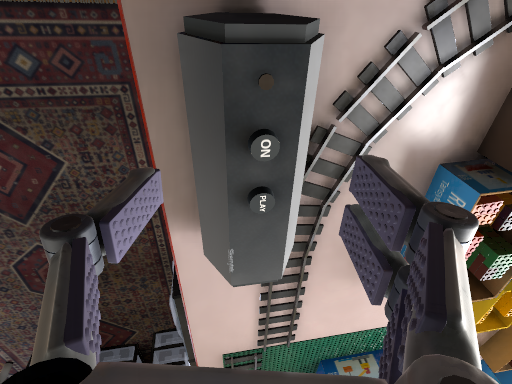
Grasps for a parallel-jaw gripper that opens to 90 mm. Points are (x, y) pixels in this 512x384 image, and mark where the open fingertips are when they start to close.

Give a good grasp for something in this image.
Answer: [[232, 157], [294, 129]]

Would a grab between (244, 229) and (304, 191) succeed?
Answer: No

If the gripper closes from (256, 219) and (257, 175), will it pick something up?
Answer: Yes

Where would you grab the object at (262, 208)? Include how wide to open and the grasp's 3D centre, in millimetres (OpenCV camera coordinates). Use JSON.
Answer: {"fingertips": [[231, 218], [292, 177]], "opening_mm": 50, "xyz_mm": [4, 4, 187]}

